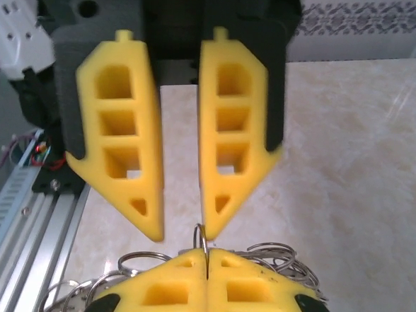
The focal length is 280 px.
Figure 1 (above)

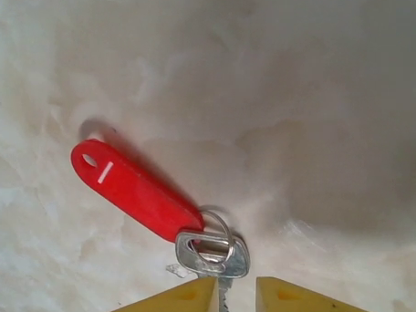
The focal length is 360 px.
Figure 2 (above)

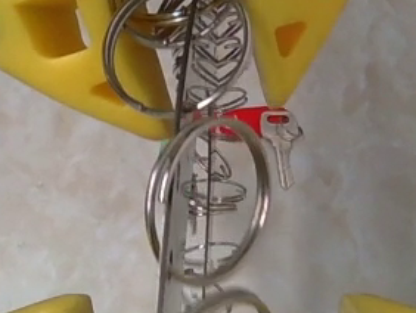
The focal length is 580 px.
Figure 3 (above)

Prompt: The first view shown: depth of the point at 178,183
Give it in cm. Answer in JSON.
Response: {"estimate_cm": 40.5}

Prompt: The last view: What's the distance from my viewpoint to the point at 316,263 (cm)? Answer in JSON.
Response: {"estimate_cm": 33.4}

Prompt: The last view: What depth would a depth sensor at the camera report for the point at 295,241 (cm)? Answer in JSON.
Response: {"estimate_cm": 33.9}

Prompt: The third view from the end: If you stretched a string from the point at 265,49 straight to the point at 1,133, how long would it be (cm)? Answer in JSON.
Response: {"estimate_cm": 55.8}

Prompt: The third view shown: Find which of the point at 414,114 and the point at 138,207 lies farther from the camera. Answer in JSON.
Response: {"estimate": "point at 414,114"}

